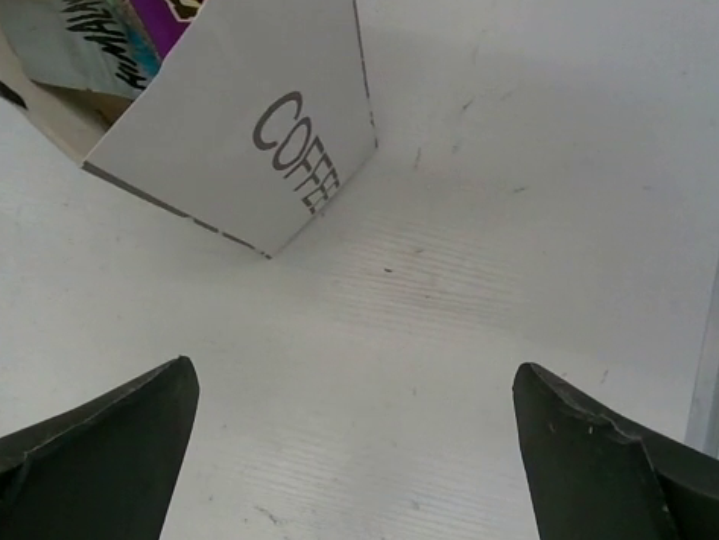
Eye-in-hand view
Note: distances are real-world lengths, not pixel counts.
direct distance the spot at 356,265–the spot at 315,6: 190 mm
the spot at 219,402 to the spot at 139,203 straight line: 132 mm
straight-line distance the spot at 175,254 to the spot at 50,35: 171 mm
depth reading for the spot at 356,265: 359 mm
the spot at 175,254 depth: 367 mm
